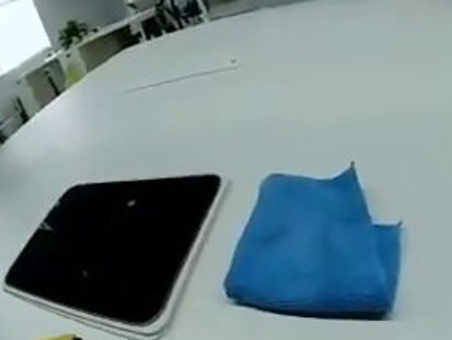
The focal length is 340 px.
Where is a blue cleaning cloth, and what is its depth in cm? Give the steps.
Pixel: (313, 254)
Edge pixels: (241, 236), (400, 243)
Apparent size = sqrt((400 - 241)**2 + (243 - 236)**2) = 159 px
Physical size ~ 10.7 cm
Depth = focal length * physical size / apparent size = 340 * 10.7 / 159 = 22.9 cm
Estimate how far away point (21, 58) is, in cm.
363.4
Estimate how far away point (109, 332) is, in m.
0.213
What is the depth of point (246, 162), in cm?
33.0
